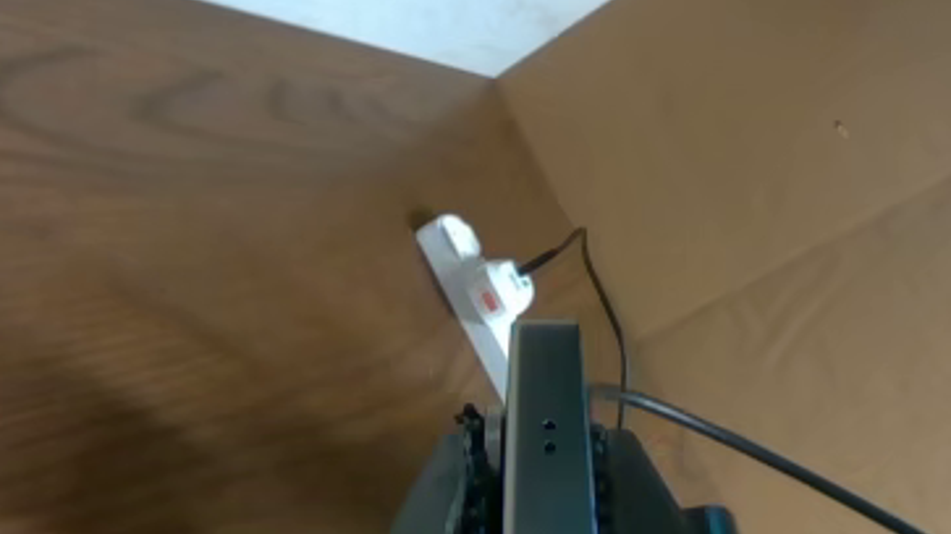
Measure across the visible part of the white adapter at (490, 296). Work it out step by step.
True size ≈ 6.8 cm
Endpoints: (455, 315), (525, 278)
Size in the image = √((525 − 455)² + (315 − 278)²) = 79 px
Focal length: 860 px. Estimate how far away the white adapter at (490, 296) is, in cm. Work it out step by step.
Depth = focal length × true size / size in the image = 860 × 6.8 / 79 = 74.0 cm
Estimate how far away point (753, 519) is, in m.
1.05
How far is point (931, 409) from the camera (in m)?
1.02
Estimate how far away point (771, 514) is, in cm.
104.1
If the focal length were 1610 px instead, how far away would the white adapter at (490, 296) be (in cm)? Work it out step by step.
Depth = focal length × true size / size in the image = 1610 × 6.8 / 79 = 138.6 cm
